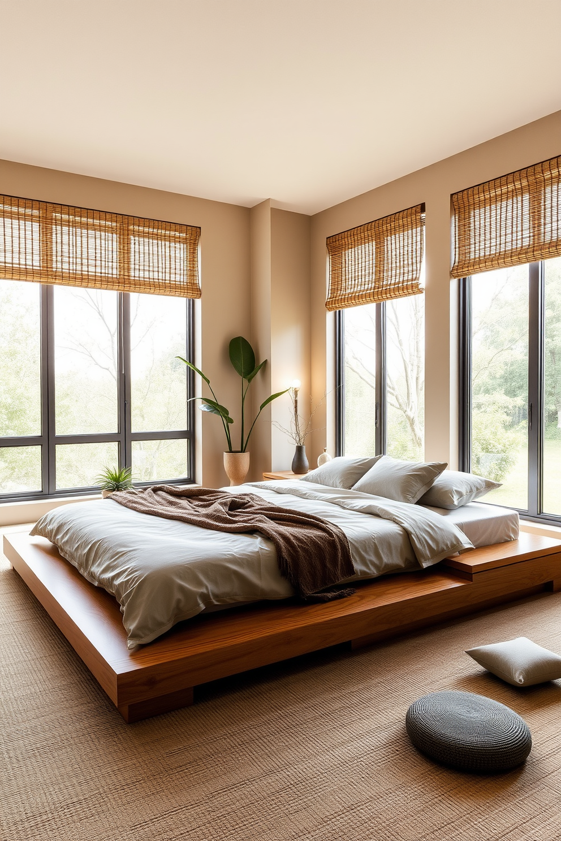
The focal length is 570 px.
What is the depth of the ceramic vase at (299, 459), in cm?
550.8
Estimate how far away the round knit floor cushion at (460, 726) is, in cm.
179.8
